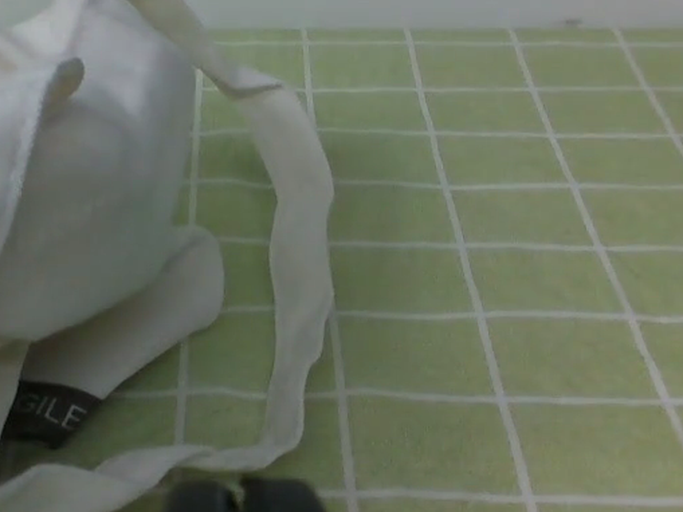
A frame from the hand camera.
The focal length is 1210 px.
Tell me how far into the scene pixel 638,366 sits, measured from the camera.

40.2 cm

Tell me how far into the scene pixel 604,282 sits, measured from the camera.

43.7 cm

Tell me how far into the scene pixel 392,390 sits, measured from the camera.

37.9 cm

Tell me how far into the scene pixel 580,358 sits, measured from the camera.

40.1 cm

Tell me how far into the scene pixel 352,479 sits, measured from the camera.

34.5 cm

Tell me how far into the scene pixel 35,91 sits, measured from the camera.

27.3 cm

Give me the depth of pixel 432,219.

45.9 cm

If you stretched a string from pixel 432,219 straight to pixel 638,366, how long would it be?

9.6 cm

